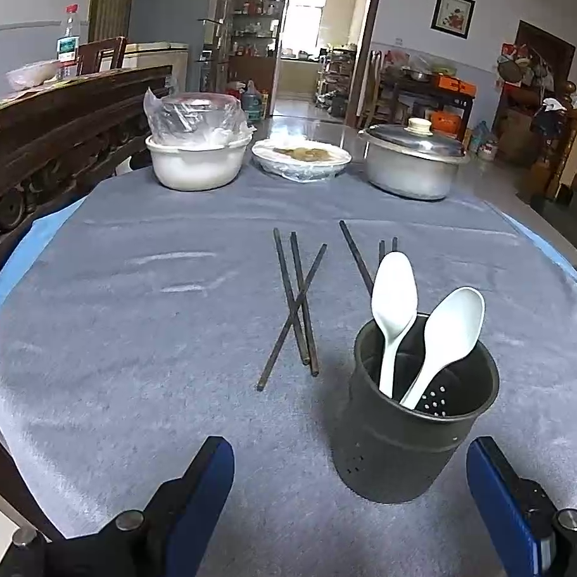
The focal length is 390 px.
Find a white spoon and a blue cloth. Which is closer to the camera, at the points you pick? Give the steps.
White spoon: pixel (396, 299), depth: about 21.9 cm
Blue cloth: pixel (40, 233), depth: about 40.2 cm
Depths: 21.9 < 40.2
Closer to the camera: white spoon
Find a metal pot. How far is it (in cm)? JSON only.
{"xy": [413, 161], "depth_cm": 62.1}
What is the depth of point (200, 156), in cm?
51.9
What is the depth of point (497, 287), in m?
0.483
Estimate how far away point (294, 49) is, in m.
3.947
